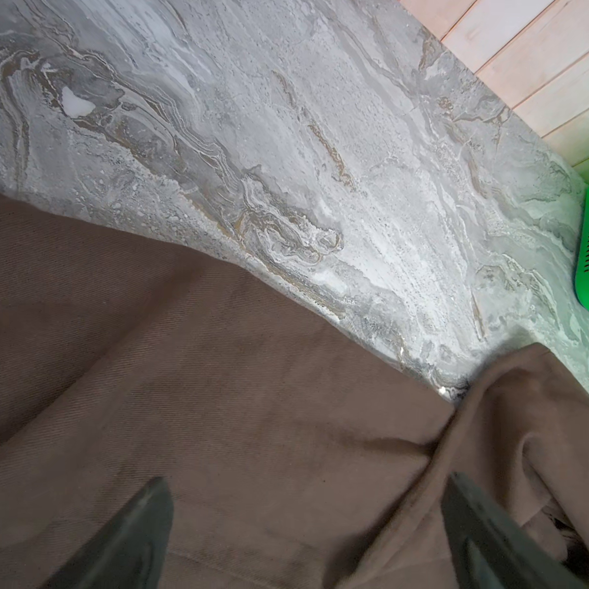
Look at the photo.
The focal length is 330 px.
The left-right offset of the brown cloth at (68,361) with respect to the end effector is 14.5 centimetres to the left.
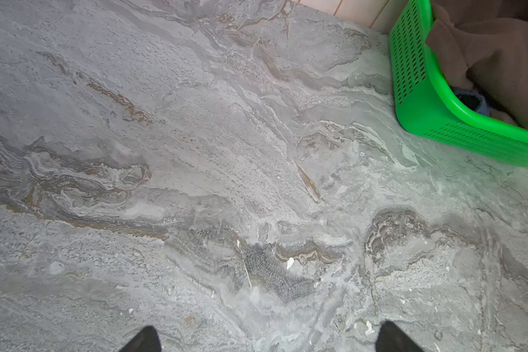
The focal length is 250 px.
The left-right offset of the green basket at (432,114) with respect to the end effector is 22.1 centimetres to the right.
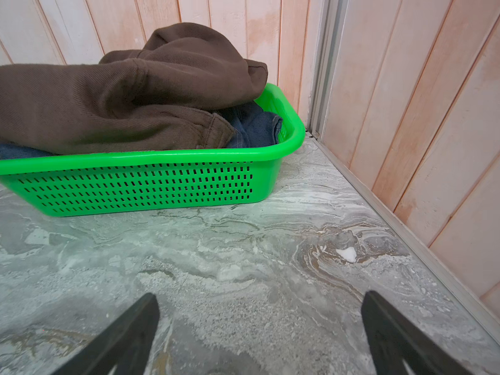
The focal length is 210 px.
The left-right offset of the green basket at (69,185) with respect to the end effector is 20.6 centimetres to the left.
